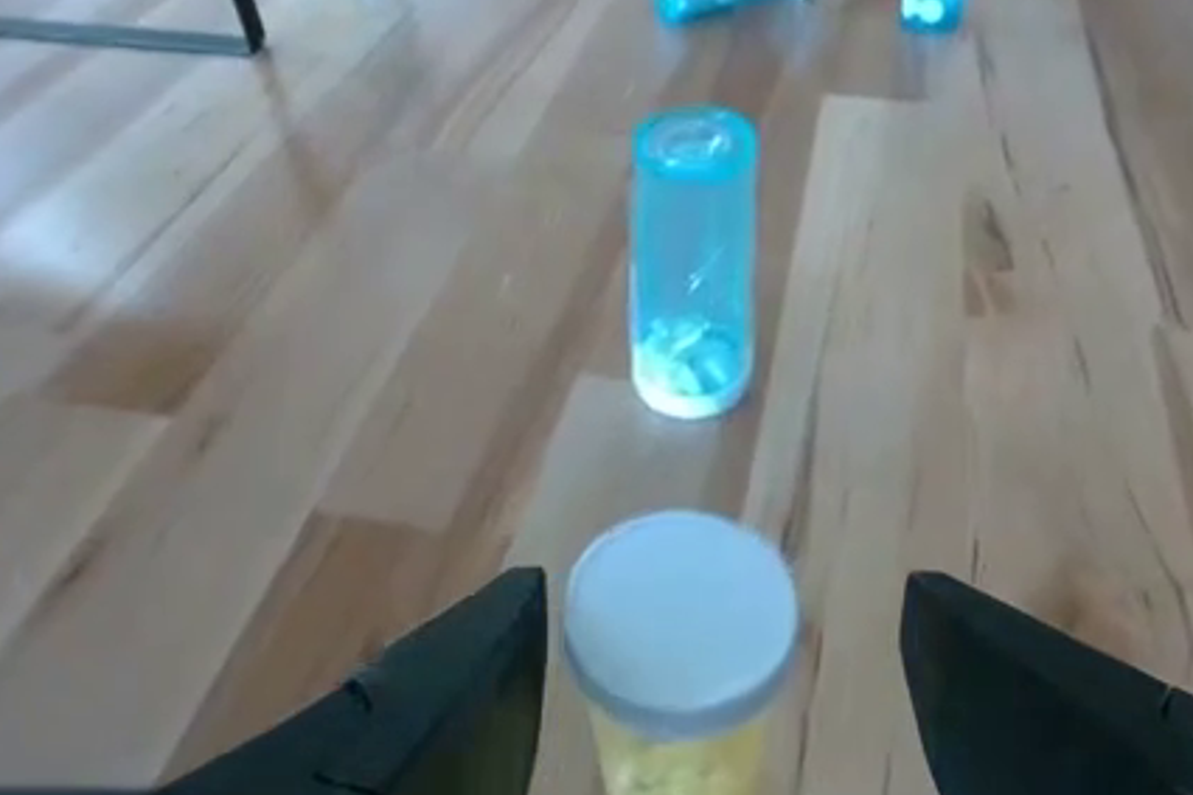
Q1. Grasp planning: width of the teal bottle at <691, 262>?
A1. Roughly 2.4 centimeters.

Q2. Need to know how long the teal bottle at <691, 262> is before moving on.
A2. Roughly 6.5 centimeters.

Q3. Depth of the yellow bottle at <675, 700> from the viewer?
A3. Roughly 9.1 centimeters.

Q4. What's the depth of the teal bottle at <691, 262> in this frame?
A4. Roughly 17.4 centimeters.

